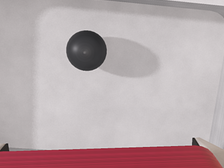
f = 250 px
**Question:** my fingertips and the ball seen at [86, 50], less than 6 cm apart?
**Answer:** no

